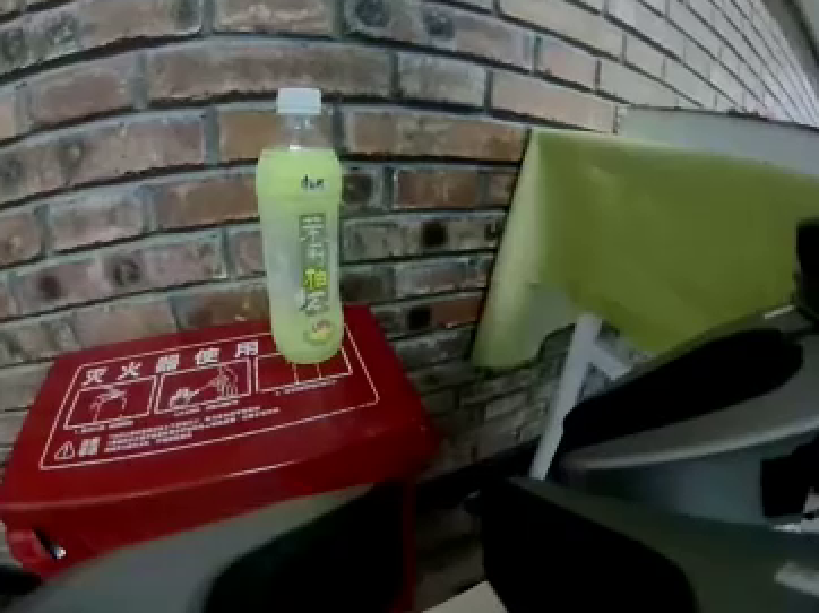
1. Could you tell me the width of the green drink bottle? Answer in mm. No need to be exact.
The width of the green drink bottle is 59 mm.
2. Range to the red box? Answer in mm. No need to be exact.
The camera sees the red box at a depth of 229 mm.
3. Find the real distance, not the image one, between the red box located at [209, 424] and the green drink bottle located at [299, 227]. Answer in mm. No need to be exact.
The actual distance between the red box and the green drink bottle is close to 165 mm.
